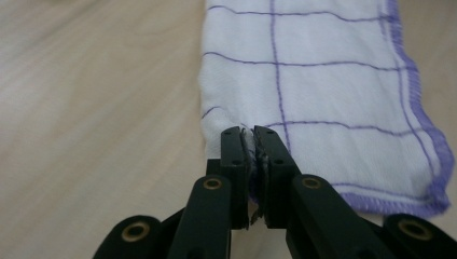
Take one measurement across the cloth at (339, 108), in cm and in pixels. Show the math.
True size ≈ 13.6 cm
Endpoints: (202, 108), (421, 108)
Apparent size = 421 - 202 = 219 px
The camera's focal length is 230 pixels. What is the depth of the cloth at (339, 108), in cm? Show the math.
Distance from the camera = focal length · true size / apparent size = 230 · 13.6 / 219 = 14.3 cm
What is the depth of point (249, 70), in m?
0.155
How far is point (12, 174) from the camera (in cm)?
11.8
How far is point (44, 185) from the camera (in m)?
0.117
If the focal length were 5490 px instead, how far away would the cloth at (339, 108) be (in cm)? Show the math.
Distance from the camera = focal length · true size / apparent size = 5490 · 13.6 / 219 = 340.9 cm
